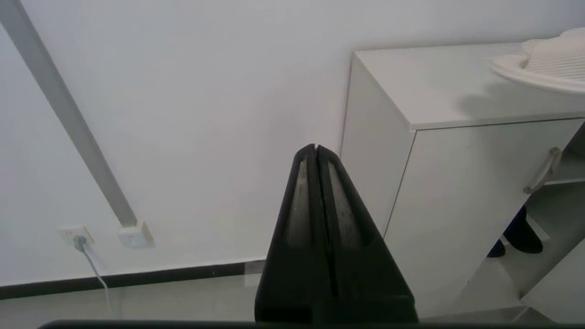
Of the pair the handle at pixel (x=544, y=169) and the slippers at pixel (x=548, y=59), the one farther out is the handle.
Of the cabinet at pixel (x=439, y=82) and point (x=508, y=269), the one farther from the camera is point (x=508, y=269).
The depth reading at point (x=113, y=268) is 93.0 cm.
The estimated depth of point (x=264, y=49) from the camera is 55.5 cm.
